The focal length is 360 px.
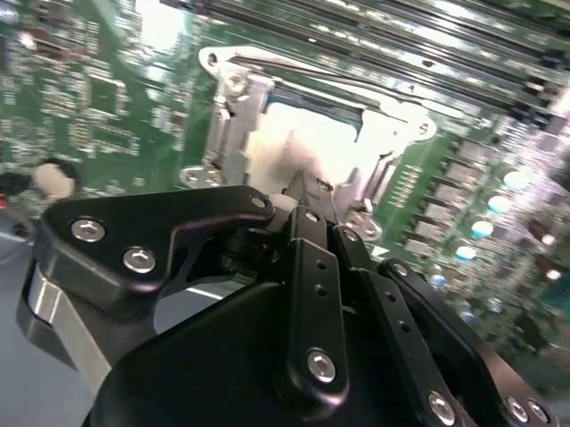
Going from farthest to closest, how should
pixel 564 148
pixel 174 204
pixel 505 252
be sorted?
pixel 505 252
pixel 564 148
pixel 174 204

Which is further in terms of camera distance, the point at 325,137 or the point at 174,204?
the point at 325,137

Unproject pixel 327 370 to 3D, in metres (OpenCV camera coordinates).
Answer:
(0.008, 0.028, 0.062)

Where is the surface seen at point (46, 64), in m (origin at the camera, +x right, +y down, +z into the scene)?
(-0.107, -0.066, 0.156)

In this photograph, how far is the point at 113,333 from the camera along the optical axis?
0.066 m

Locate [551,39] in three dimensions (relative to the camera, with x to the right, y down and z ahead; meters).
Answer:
(0.101, -0.066, 0.133)

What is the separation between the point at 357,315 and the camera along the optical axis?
0.307 feet

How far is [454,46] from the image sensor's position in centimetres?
13.8

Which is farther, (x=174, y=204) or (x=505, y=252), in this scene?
(x=505, y=252)

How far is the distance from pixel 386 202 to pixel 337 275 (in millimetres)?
92

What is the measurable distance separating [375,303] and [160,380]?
0.055 metres

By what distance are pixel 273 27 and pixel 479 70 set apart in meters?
0.084

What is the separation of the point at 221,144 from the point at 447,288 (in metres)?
0.144

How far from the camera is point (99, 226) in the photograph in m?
0.073

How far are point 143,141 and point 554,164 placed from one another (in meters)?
0.190

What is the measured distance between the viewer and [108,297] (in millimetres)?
66

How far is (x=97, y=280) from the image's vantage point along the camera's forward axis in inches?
2.56

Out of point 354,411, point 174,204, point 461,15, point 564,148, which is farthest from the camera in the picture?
point 564,148

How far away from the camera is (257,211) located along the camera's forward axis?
11.0 centimetres

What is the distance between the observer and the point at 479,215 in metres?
0.171

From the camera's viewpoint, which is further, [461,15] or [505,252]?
[505,252]

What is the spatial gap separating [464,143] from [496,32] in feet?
0.141

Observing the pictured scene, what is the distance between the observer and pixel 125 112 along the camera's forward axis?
0.536ft
